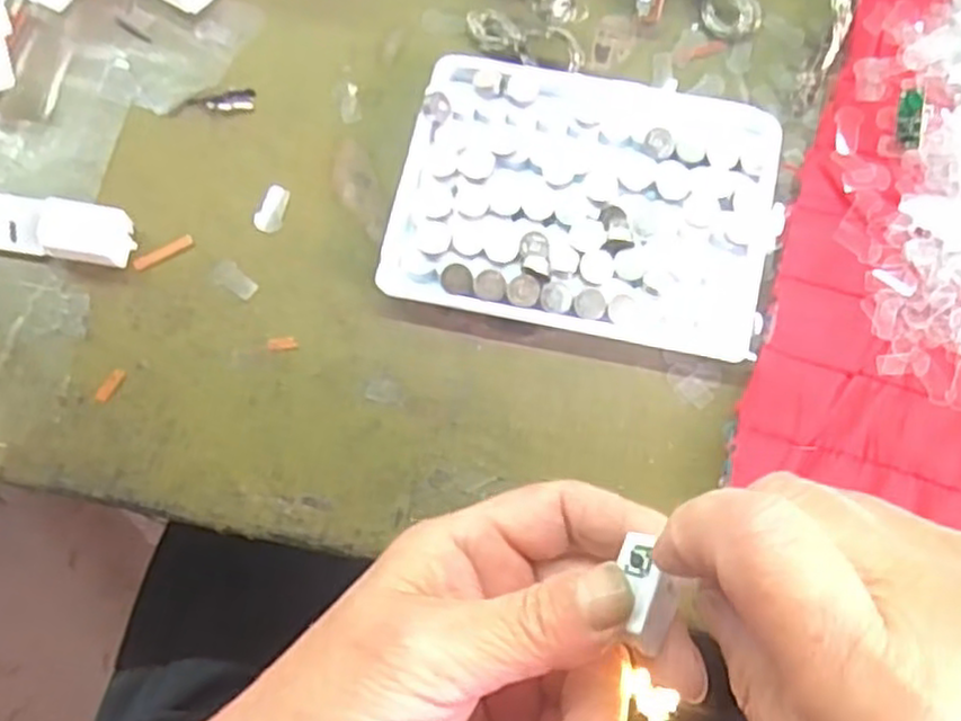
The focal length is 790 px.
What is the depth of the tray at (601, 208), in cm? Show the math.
Endpoints: (402, 167), (776, 242)
Physical size: about 13.8 cm
Apparent size = sqrt((776 - 402)^2 + (242 - 167)^2) = 381 px
Depth = focal length * physical size / apparent size = 790 * 13.8 / 381 = 28.6 cm
